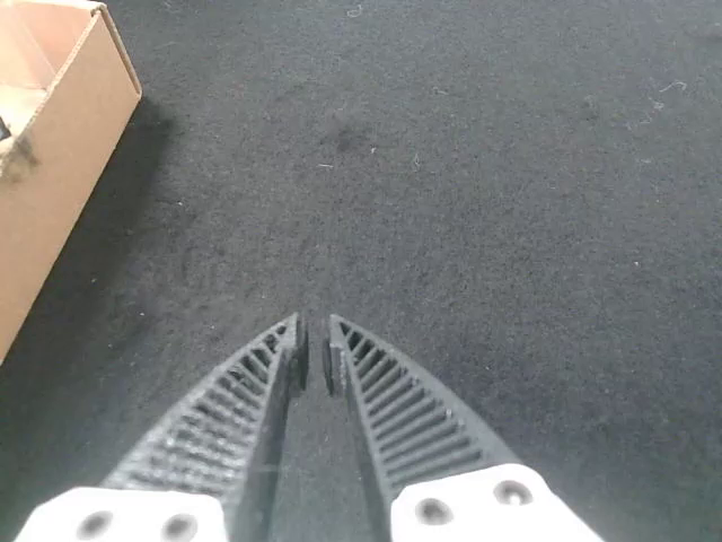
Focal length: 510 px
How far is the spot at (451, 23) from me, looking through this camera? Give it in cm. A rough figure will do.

29cm

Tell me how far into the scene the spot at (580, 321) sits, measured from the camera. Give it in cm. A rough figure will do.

20cm

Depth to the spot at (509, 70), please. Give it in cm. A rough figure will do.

27cm

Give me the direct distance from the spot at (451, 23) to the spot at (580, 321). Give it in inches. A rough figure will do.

7in

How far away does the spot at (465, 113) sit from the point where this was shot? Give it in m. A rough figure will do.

0.26m

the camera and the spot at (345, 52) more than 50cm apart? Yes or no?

no

